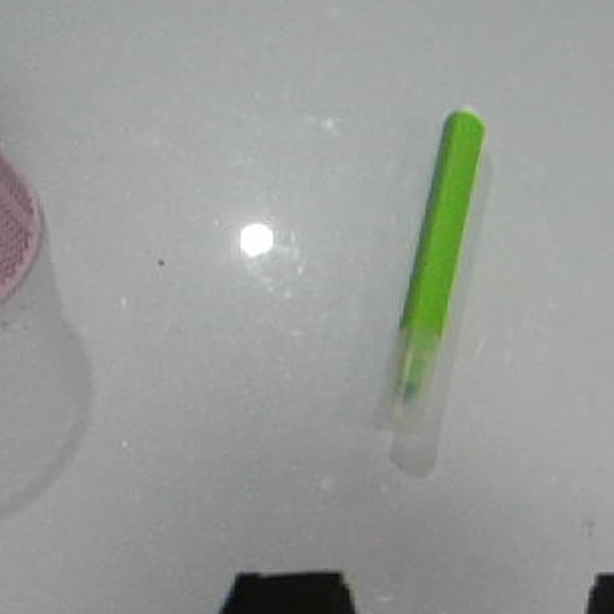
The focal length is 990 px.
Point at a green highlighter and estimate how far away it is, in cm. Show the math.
Position in the image: (434, 275)
Edges: (400, 423), (470, 110)
Apparent span = √((470 − 400)² + (423 − 110)²) = 321 px
Physical span ≈ 12.3 cm
Distance from the camera = focal length × physical span / apparent span = 990 × 12.3 / 321 = 37.9 cm
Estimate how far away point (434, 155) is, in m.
0.385
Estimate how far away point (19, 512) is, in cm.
33.1
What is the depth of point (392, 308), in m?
0.360
